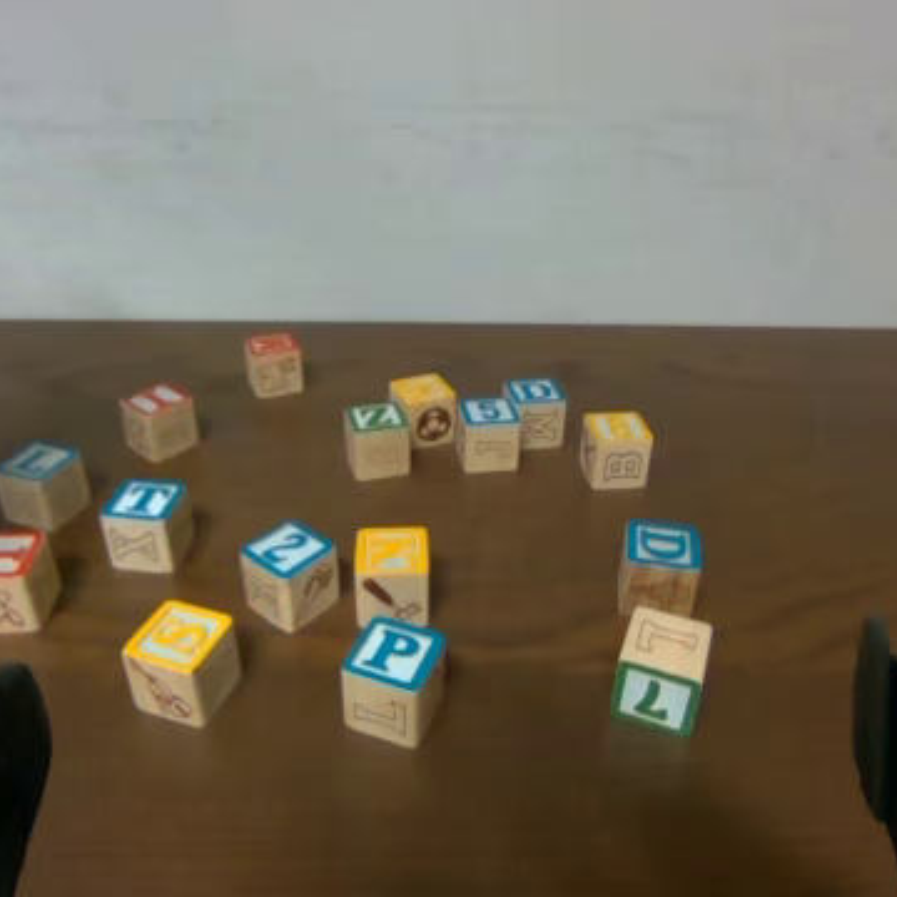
Is the yellow-faced cube at <614, 447> sitting left or right of the fingertips? Answer: Right.
Is the gripper to the left of the patterned cube at <287, 559> in the image? Answer: No.
How far forward must the end effector still travel before its fingertips draw even with the yellow-faced cube at <614, 447>? Answer: 317 mm.
